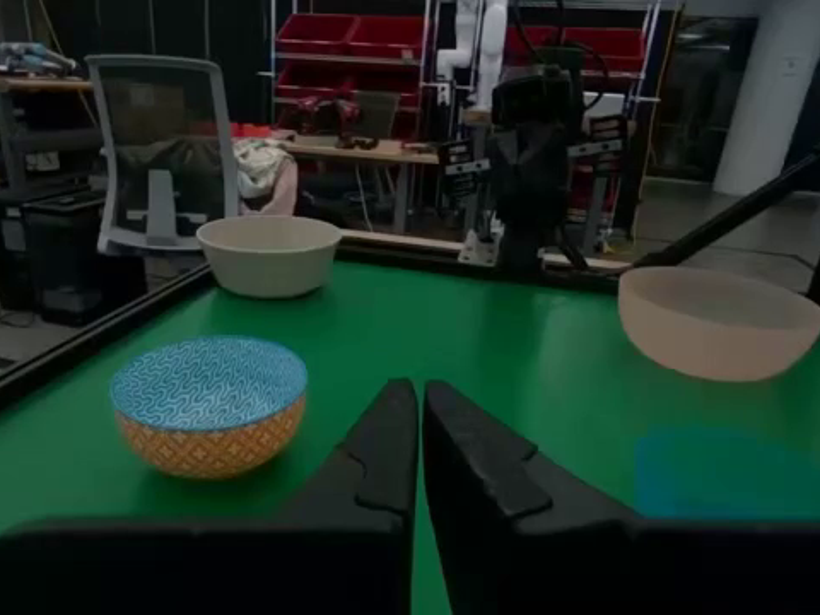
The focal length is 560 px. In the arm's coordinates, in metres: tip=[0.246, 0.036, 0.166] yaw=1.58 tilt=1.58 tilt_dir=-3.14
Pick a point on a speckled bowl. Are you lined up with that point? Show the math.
Speckled bowl: pixel (209, 395)
Going straight down, the gripper lands: below the image
Offset right in the image: about -0.116 m
Offset up in the image: about 0.235 m
Image right, in the arm's axes = (cos(yaw), sin(yaw)) = (cos(1.58), sin(1.58)) = (-0.009, 1.000)
Image up, in the arm's axes = (-sin(yaw), cos(yaw)) = (-1.000, -0.009)
Move = offset right * image right + offset up * image up = -0.116 * (-0.009, 1.000) + 0.235 * (-1.000, -0.009) = (-0.234, -0.118) m
Target = tip + move = (0.246, 0.036) + (-0.234, -0.118) = (0.012, -0.082) m
Length of the move = sqrt((-0.234)^2 + (-0.118)^2) = 0.262 m
Lined up (within 0.02 m)? 0.262 >= 0.02, so no
